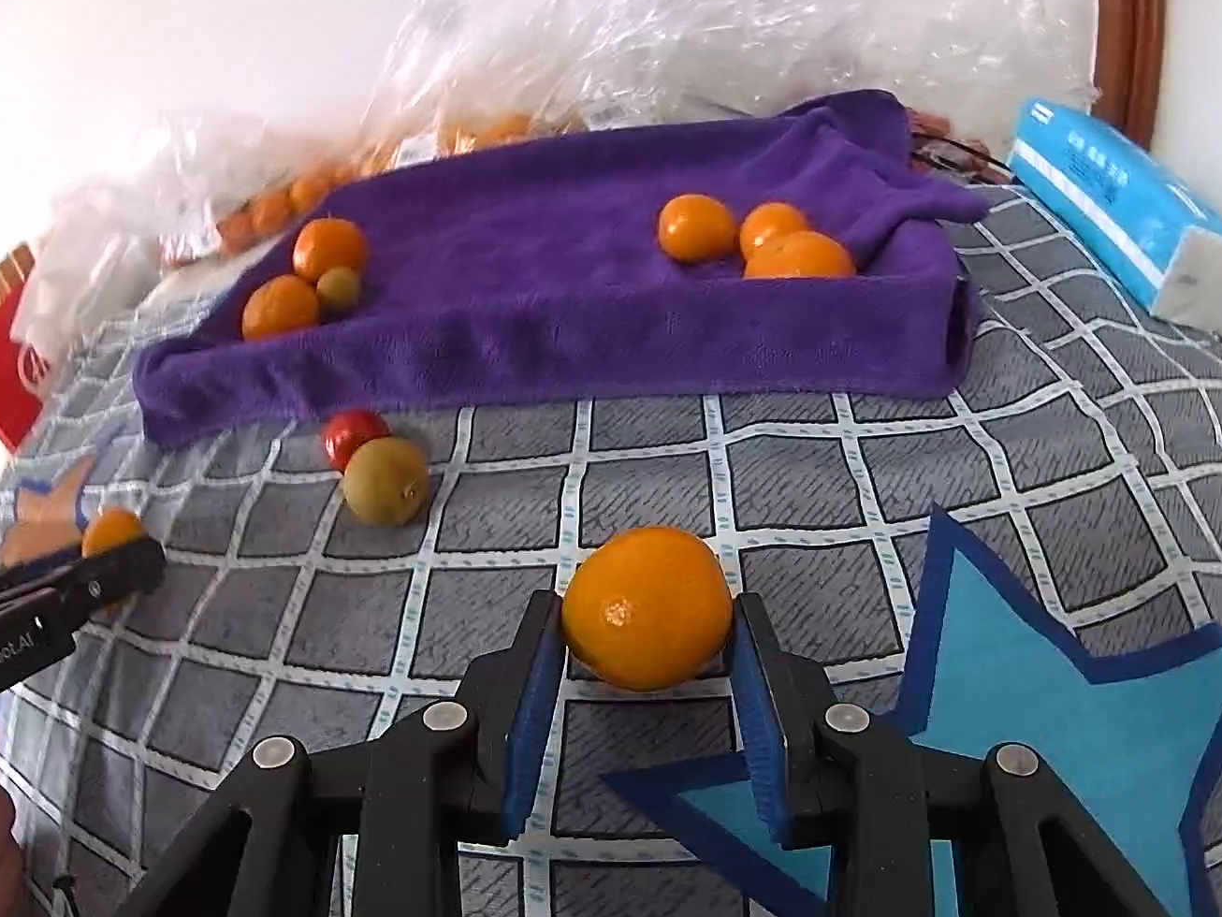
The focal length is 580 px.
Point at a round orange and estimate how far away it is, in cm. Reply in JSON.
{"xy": [647, 608], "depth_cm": 10.2}
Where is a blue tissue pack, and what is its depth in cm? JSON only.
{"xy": [1105, 194], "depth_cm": 19.9}
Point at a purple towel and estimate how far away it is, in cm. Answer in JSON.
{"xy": [518, 279], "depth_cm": 25.1}
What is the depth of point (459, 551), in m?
0.156
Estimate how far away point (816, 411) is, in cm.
17.6
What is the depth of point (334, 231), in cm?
25.5
